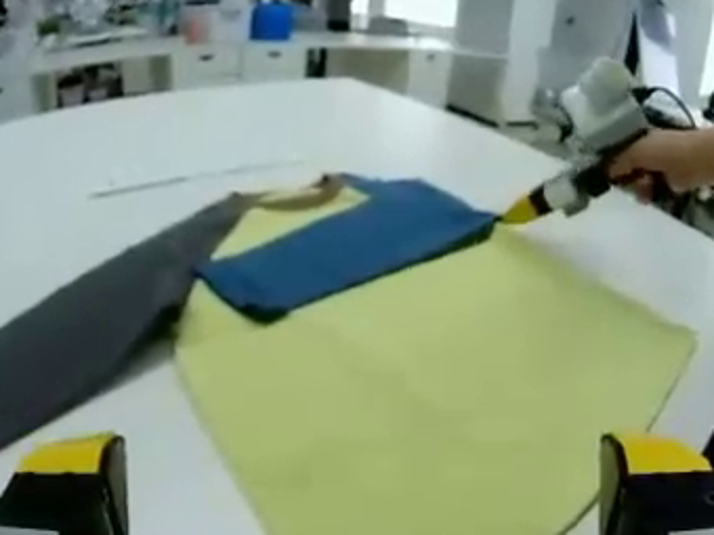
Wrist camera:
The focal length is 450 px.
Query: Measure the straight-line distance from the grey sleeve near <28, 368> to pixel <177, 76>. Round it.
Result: 227 centimeters
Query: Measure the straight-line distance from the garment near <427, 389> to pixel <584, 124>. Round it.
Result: 28 centimeters
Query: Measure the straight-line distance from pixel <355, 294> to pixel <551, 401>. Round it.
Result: 17 centimeters
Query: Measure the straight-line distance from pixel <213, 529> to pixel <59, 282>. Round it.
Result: 27 centimeters
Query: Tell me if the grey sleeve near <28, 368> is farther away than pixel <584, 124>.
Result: No
